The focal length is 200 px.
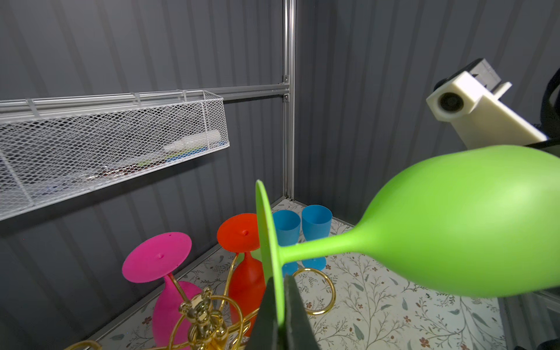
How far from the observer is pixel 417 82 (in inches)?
20.95

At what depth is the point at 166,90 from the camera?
0.46m

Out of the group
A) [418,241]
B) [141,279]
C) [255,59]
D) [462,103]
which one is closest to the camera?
[418,241]

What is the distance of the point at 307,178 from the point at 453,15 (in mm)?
629

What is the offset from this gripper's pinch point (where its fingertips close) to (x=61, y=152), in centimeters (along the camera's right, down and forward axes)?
(-30.5, -8.1, 17.9)

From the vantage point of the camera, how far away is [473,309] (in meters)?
0.47

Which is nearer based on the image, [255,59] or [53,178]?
[53,178]

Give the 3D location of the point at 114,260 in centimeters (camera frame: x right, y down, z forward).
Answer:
(-39.4, 18.8, 46.4)

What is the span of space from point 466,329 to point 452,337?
1.75 inches

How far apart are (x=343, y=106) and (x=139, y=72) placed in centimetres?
58.1

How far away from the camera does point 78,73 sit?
1.127 feet

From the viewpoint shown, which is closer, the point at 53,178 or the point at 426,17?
the point at 53,178

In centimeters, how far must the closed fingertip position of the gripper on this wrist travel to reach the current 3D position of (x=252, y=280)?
22.7

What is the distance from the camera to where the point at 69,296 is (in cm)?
41.4

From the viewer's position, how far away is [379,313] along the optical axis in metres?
0.47

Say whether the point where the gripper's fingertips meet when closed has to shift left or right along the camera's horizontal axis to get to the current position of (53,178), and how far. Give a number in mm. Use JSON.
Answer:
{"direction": "left", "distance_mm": 312}

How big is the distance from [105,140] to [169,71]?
221 mm

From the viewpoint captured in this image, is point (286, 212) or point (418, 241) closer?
point (418, 241)

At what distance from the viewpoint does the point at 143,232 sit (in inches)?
19.70

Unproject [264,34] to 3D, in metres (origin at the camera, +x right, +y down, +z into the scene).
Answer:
(-0.050, -0.432, 0.643)

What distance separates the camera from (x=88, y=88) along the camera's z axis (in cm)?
35.8

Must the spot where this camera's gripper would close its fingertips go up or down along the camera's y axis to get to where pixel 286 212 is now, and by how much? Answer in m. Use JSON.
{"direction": "down", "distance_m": 0.049}

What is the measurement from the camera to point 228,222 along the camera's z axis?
0.958 feet

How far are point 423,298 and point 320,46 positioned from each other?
2.485 ft

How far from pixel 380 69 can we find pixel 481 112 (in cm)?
47.8

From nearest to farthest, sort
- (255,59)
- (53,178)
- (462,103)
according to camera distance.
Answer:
(462,103) < (53,178) < (255,59)

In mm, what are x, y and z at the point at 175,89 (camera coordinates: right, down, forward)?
(-254, -194, 473)
